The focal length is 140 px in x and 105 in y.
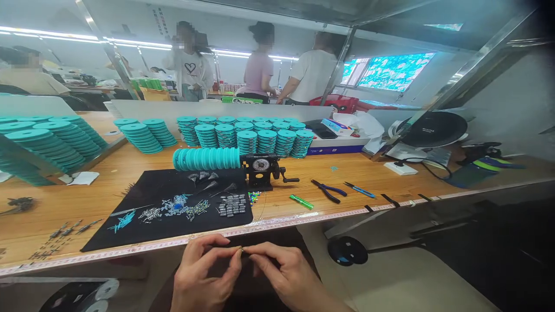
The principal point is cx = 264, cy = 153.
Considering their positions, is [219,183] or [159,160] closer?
[219,183]

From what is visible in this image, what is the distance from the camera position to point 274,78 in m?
2.899

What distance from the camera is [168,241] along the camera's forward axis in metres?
0.311

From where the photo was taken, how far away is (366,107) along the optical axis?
48.45 inches

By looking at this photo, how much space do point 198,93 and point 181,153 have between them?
180.3 centimetres

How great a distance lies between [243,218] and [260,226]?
52mm

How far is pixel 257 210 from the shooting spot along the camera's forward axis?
0.397 m

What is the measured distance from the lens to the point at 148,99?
784mm

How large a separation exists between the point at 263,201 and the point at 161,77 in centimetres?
278.5

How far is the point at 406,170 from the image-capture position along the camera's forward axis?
627 mm

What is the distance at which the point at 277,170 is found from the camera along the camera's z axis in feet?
1.399

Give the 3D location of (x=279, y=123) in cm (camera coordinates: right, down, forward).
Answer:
(6.8, -18.5, 63.3)

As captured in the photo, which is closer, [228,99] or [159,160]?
[159,160]

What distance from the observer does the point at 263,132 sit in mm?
568

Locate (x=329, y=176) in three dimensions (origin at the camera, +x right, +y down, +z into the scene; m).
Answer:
(0.264, 0.123, 0.553)

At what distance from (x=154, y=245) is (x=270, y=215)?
279mm

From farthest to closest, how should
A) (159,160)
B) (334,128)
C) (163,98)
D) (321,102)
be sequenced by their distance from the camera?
1. (321,102)
2. (163,98)
3. (334,128)
4. (159,160)

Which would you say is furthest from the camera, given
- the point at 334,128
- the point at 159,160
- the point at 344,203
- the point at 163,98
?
the point at 163,98

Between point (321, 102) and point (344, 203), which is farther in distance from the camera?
point (321, 102)

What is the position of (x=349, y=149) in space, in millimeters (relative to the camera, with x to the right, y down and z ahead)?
(467, -31, 745)

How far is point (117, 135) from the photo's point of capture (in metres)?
0.718

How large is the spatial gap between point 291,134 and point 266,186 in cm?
30.4

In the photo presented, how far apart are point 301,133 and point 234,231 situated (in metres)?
0.514
